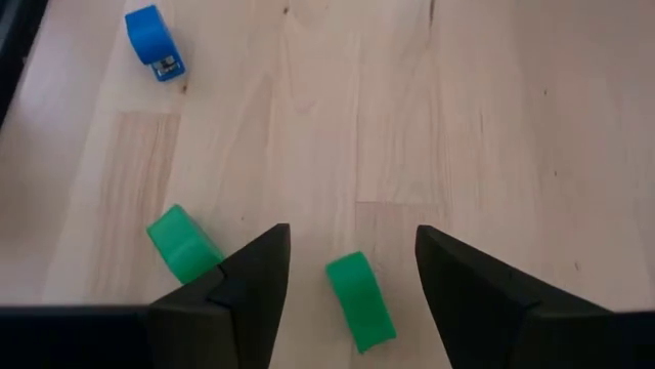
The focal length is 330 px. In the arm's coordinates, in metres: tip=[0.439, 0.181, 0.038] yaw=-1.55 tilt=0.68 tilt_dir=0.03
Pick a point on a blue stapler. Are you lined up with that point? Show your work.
Blue stapler: at (148, 34)
Where the gripper would land if lowered straight down: (351, 252)
Offset right in the picture: about -0.100 m
Offset up in the picture: about 0.105 m
Picture right, in the arm's axes = (cos(yaw), sin(yaw)) = (cos(-1.55), sin(-1.55)) = (0.021, -1.000)
Picture up, in the arm's axes = (-sin(yaw), cos(yaw)) = (1.000, 0.021)
Move = offset right * picture right + offset up * picture up = -0.100 * (0.021, -1.000) + 0.105 * (1.000, 0.021) = (0.103, 0.102) m
Target = tip + move = (0.439, 0.181) + (0.103, 0.102) = (0.542, 0.283) m
Distance to move = sqrt(0.103^2 + 0.102^2) = 0.145 m
Lined up (within 0.02 m)? 0.145 >= 0.02, so no
